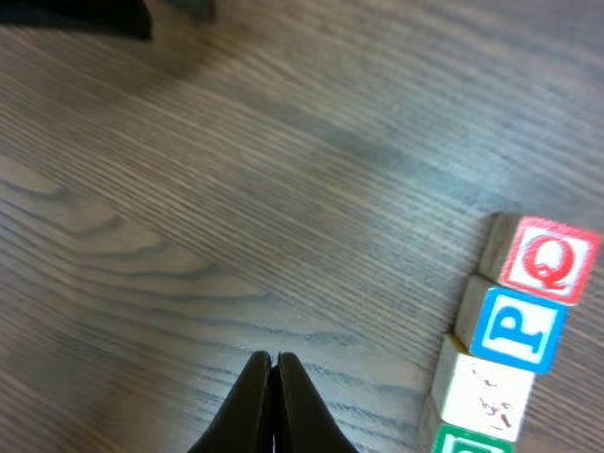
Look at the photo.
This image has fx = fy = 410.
From the point at (286, 173), how far is the point at (527, 412) (meters)?
=> 0.162
From the point at (256, 174), how far is the point at (141, 390) (meters)?
=> 0.139
From the point at (261, 140), how far is the point at (71, 350) (meters)?
=> 0.166
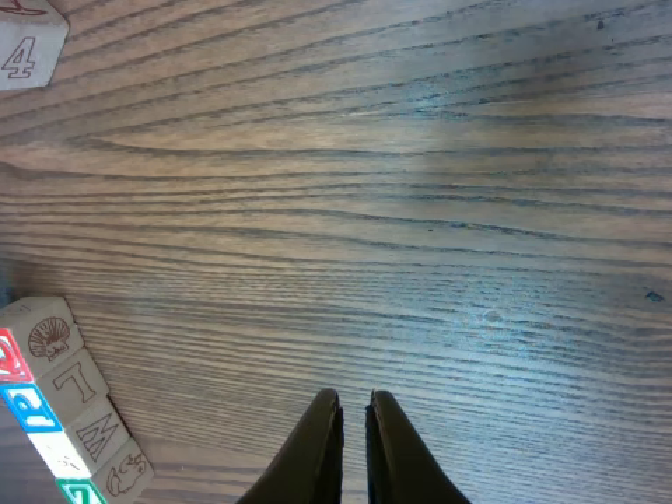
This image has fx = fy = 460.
From the point at (619, 151), how far is the point at (263, 389) (meters)?
=> 0.168
From the point at (287, 93), how far is the point at (366, 174) (meters)?
=> 0.037
From the point at (256, 34), how far is the point at (394, 84) (meters)?
=> 0.048
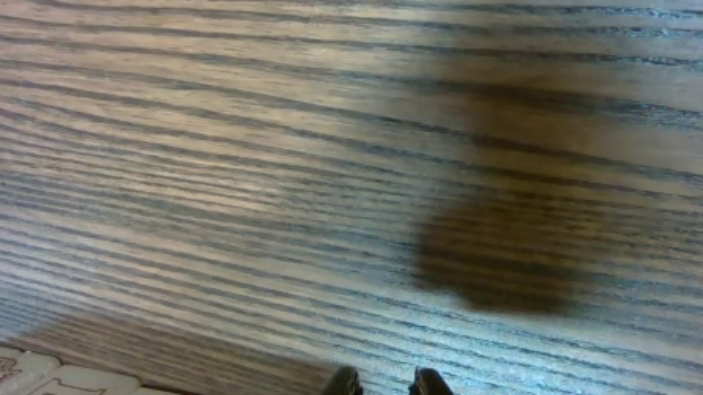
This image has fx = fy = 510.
From the point at (503, 123), how far is the point at (468, 175) (meters)?
=> 0.013
From the point at (538, 178), how far is the point at (174, 359) (meters)?
=> 0.110
From the point at (438, 367), how far is the point at (650, 90) (meters)?
=> 0.073
